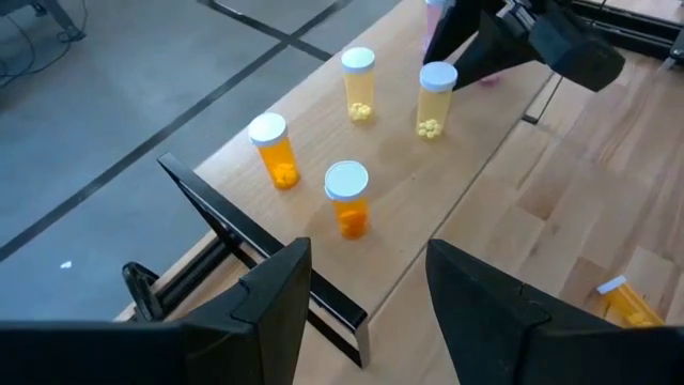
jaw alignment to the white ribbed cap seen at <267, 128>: 6cm to the left; 2cm up.
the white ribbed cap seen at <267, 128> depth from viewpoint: 23cm.
